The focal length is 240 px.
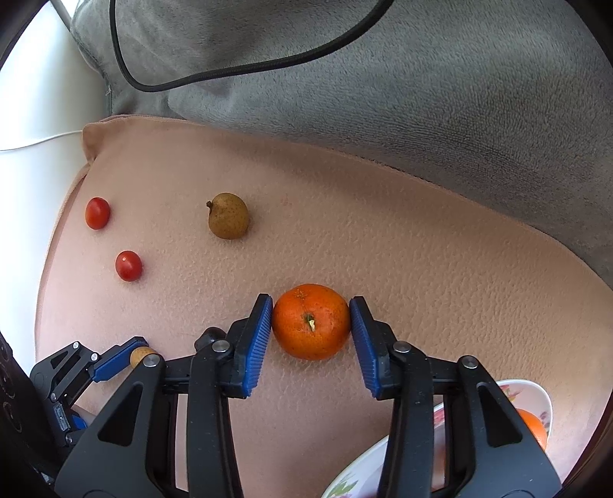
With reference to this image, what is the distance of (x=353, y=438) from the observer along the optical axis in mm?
105

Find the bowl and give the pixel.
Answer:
[536,390]

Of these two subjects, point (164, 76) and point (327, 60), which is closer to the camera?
point (327, 60)

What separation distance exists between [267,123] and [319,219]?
0.219 ft

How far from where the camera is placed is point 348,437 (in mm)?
105

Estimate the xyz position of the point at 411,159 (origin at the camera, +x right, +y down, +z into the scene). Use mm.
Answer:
(52, -42, 105)

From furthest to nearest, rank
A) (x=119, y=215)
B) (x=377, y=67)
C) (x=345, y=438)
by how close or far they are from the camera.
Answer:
(x=119, y=215) > (x=345, y=438) > (x=377, y=67)

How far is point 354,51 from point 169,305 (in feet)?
0.596

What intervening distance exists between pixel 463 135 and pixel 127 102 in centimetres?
31.4

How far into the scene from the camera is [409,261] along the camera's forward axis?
128mm

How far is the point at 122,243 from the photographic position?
163mm

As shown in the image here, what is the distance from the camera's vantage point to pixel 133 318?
0.143 m

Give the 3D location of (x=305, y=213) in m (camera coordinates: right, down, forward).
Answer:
(-0.002, -0.018, 0.145)

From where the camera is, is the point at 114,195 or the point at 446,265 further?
the point at 114,195

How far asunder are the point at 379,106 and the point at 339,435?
174 mm

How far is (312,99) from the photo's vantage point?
0.098 metres

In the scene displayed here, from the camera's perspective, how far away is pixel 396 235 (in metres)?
0.133

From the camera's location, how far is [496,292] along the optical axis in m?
0.112
